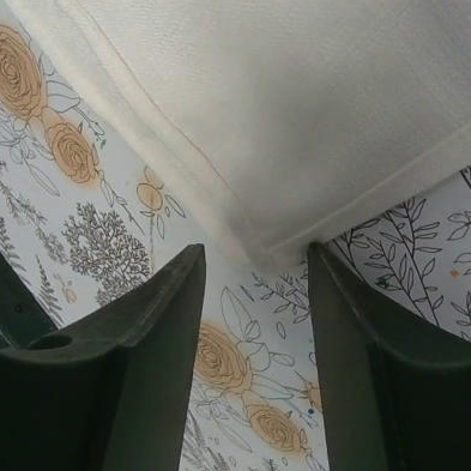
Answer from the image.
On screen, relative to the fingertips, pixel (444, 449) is lower.
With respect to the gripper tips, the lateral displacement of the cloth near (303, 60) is 1.3 cm to the right.
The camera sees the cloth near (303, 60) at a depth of 12.6 cm.
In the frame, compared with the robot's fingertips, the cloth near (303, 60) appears higher.
